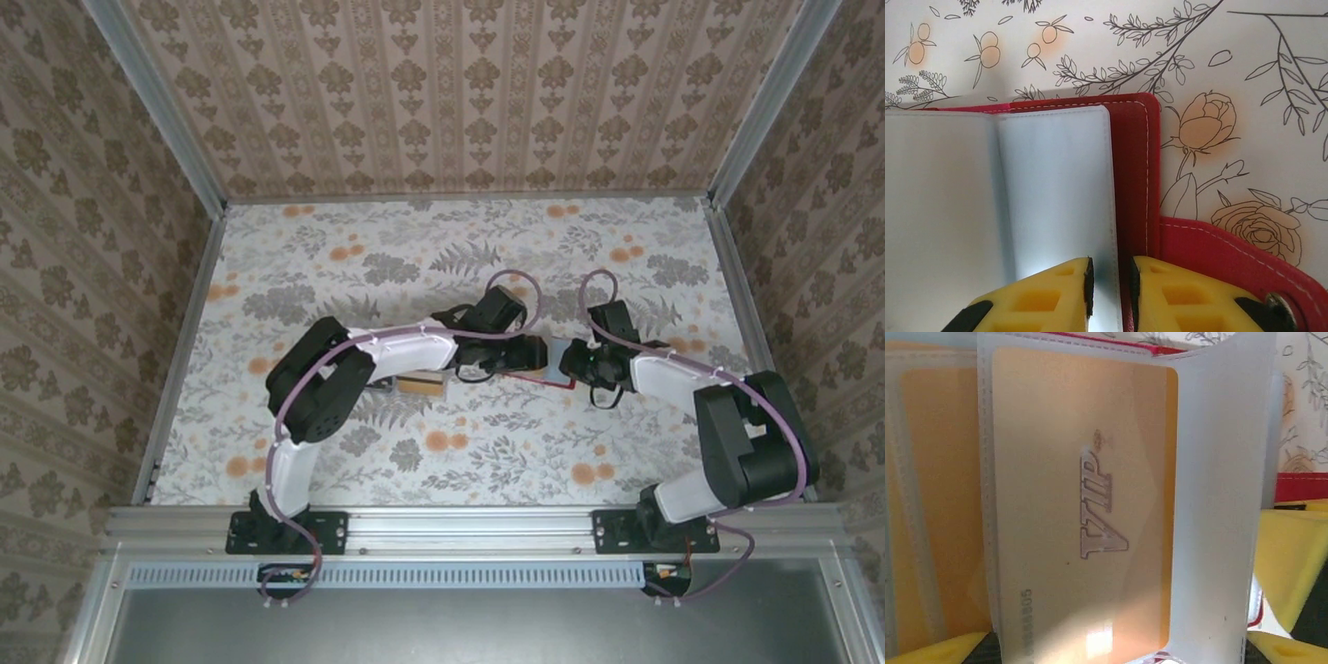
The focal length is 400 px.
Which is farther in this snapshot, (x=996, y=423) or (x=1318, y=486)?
(x=1318, y=486)

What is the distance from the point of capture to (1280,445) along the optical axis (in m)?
0.171

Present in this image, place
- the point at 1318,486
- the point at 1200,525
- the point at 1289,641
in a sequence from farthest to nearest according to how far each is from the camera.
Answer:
the point at 1318,486 → the point at 1200,525 → the point at 1289,641

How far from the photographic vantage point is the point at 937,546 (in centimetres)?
8.7

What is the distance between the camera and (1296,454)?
0.583ft

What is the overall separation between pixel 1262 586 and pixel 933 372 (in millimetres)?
111

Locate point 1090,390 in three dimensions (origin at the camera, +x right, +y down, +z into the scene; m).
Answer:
(-0.004, -0.025, 0.094)

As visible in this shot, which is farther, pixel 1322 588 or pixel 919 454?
pixel 1322 588

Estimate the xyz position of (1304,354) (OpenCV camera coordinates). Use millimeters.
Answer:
(87, -63, 176)

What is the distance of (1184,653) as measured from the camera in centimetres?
12.1

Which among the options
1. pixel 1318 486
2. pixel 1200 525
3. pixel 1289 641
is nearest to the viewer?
pixel 1289 641

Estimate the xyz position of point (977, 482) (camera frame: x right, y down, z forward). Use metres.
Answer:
(-0.028, -0.003, 0.089)

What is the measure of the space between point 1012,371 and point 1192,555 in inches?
2.57

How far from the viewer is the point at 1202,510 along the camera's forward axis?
0.106 m

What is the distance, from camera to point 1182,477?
11.1 cm

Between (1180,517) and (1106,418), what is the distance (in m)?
0.036

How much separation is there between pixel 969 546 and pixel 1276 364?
0.142 meters

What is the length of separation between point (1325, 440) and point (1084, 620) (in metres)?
0.152

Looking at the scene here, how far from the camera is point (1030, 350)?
8.7 cm

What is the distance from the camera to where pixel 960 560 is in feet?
0.293

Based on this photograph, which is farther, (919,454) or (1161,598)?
(1161,598)

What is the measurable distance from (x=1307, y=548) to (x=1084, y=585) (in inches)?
2.50

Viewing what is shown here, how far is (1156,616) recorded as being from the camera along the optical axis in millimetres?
115
